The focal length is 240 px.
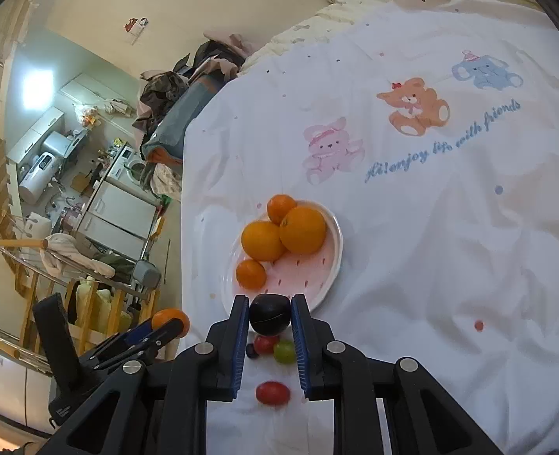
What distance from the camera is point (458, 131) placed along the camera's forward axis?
230mm

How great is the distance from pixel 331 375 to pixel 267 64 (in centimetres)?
87.8

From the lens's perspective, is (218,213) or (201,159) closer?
(218,213)

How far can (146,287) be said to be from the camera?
5.732 feet

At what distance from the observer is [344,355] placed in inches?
2.83

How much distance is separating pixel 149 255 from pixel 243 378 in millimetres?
2359

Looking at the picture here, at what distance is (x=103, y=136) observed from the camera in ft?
7.641

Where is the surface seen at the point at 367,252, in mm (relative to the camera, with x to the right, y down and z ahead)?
(99, 27, 257)

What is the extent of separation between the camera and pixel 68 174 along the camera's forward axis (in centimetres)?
210.2

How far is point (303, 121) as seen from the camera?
0.458 meters

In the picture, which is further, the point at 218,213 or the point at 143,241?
the point at 143,241

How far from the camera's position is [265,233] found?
0.325 metres

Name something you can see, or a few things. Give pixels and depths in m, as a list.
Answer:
- dark plum (271,314): 0.117 m
- red fruit (273,392): 0.219 m

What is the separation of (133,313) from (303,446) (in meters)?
2.063

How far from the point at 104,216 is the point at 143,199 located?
1.803 ft

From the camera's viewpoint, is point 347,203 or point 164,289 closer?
point 347,203

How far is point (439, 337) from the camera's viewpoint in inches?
6.43

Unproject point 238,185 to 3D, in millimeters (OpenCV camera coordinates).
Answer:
(-84, -88, 486)
